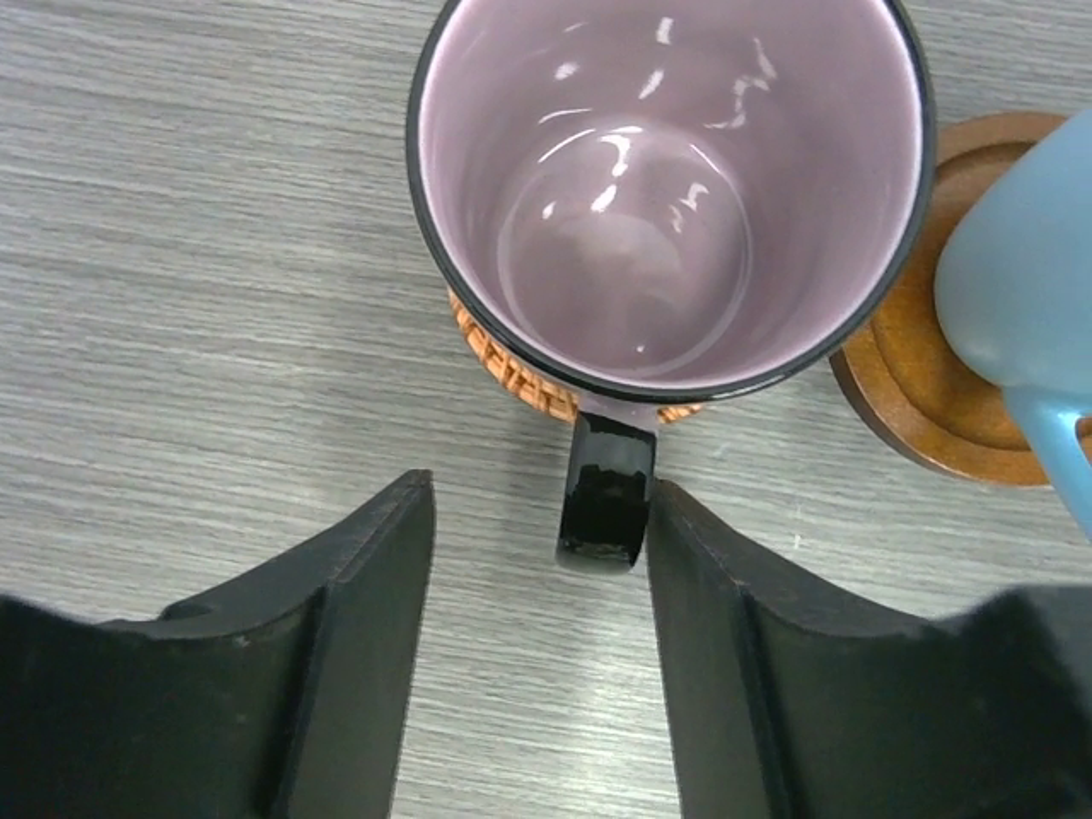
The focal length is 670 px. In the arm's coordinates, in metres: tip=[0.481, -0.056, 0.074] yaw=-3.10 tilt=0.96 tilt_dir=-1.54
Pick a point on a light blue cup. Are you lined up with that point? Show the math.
Light blue cup: at (1014, 273)
Where the gripper would land if lowered vertically: (536, 481)
Gap right in the image ≈ 0.109 m
Gap up in the image ≈ 0.050 m
Image right, in the arm's axes = (cos(yaw), sin(yaw)) = (cos(-3.10), sin(-3.10)) = (-0.999, -0.042)
Image up, in the arm's axes = (-sin(yaw), cos(yaw)) = (0.042, -0.999)
Move = gap right × image right + gap up × image up = 0.109 × (-0.999, -0.042) + 0.050 × (0.042, -0.999) = (-0.107, -0.055) m
New position = tip + move = (0.481, -0.056) + (-0.107, -0.055) = (0.374, -0.111) m
Distance to move = √((-0.107)² + (-0.055)²) = 0.120 m
Lined up (within 0.02 m)? 0.120 ≥ 0.02, so no
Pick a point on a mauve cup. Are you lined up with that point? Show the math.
Mauve cup: at (669, 191)
Where the gripper would land if lowered vertically: (536, 481)
Gap right in the image ≈ 0.039 m
Gap up in the image ≈ 0.085 m
Image right, in the arm's axes = (cos(yaw), sin(yaw)) = (cos(-3.10), sin(-3.10)) = (-0.999, -0.042)
Image up, in the arm's axes = (-sin(yaw), cos(yaw)) = (0.042, -0.999)
Move = gap right × image right + gap up × image up = 0.039 × (-0.999, -0.042) + 0.085 × (0.042, -0.999) = (-0.035, -0.087) m
New position = tip + move = (0.481, -0.056) + (-0.035, -0.087) = (0.446, -0.143) m
Distance to move = √((-0.035)² + (-0.087)²) = 0.094 m
Lined up (within 0.02 m)? 0.094 ≥ 0.02, so no
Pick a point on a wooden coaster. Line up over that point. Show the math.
Wooden coaster: at (900, 374)
Where the gripper would land if lowered vertically: (536, 481)
Gap right in the image ≈ 0.105 m
Gap up in the image ≈ 0.032 m
Image right, in the arm's axes = (cos(yaw), sin(yaw)) = (cos(-3.10), sin(-3.10)) = (-0.999, -0.042)
Image up, in the arm's axes = (-sin(yaw), cos(yaw)) = (0.042, -0.999)
Move = gap right × image right + gap up × image up = 0.105 × (-0.999, -0.042) + 0.032 × (0.042, -0.999) = (-0.104, -0.036) m
New position = tip + move = (0.481, -0.056) + (-0.104, -0.036) = (0.377, -0.092) m
Distance to move = √((-0.104)² + (-0.036)²) = 0.110 m
Lined up before the move (within 0.02 m)? 0.110 ≥ 0.02, so no
